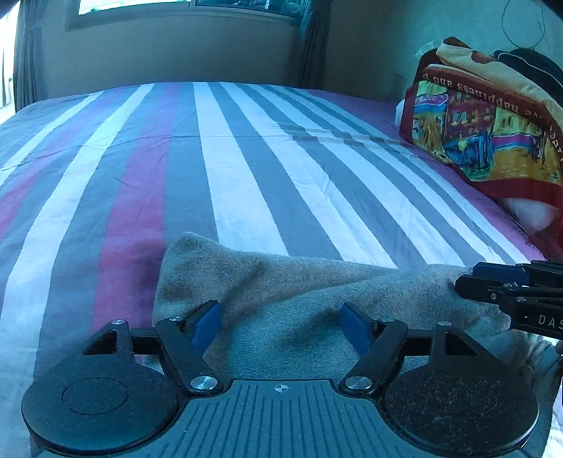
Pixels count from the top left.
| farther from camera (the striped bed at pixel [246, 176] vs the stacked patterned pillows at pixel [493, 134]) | stacked patterned pillows |
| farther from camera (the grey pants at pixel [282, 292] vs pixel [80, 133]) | pixel [80, 133] |
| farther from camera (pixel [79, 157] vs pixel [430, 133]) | pixel [430, 133] |
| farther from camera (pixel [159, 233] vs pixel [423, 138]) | pixel [423, 138] |
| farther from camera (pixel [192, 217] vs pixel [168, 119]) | pixel [168, 119] |
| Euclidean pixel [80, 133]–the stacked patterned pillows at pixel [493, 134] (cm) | 94.6 |
